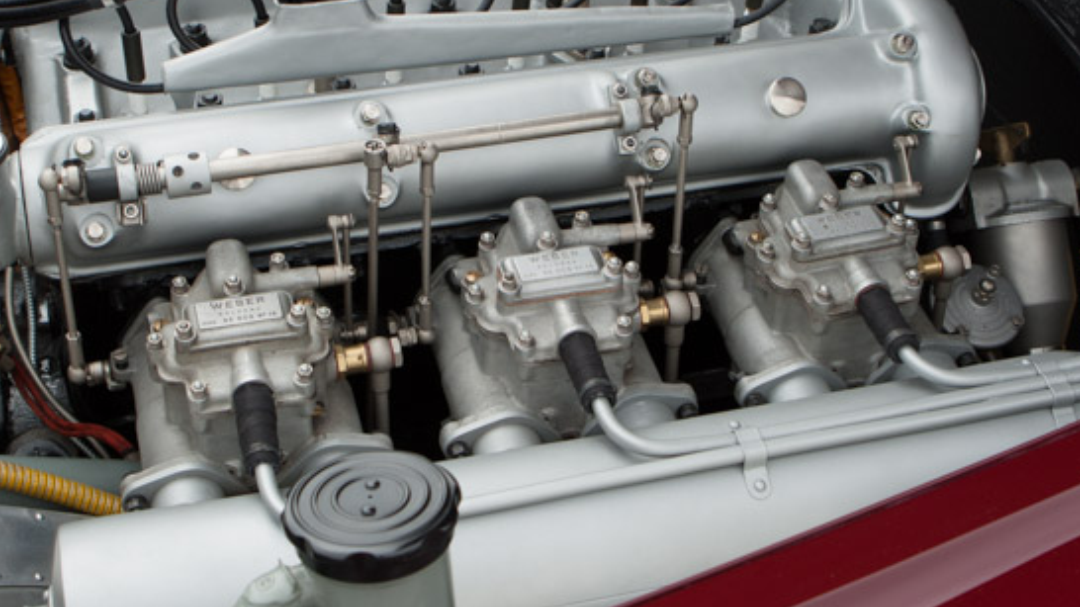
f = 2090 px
distance between the black rubber cap at <374, 517> and the carburetor at <228, 358> (meters) = 0.40
distance between point <297, 22> and point <697, 113> (meters) = 0.32
distance between point <936, 439> and point <521, 339> (meters) = 0.30
closer to camera (the black rubber cap at <374, 517> vs the carburetor at <228, 358>) = black rubber cap
